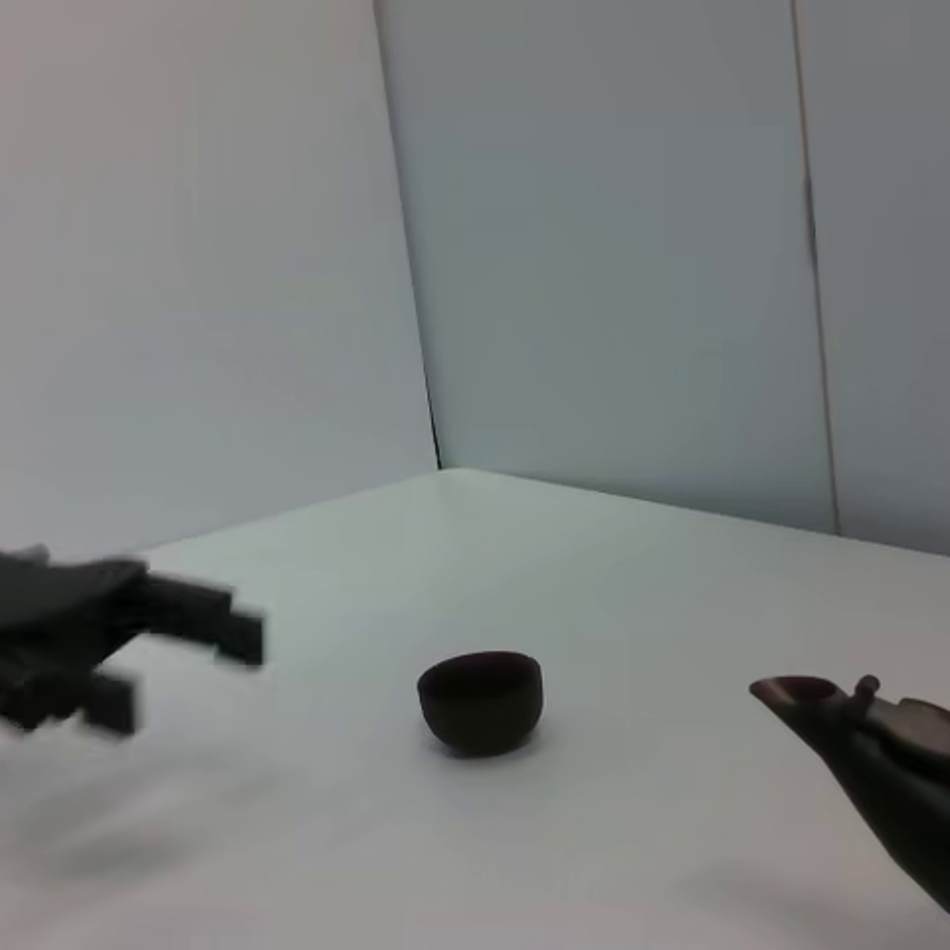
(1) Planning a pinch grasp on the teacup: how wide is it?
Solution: 4.9 cm.
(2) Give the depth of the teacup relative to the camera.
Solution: 46.1 cm.
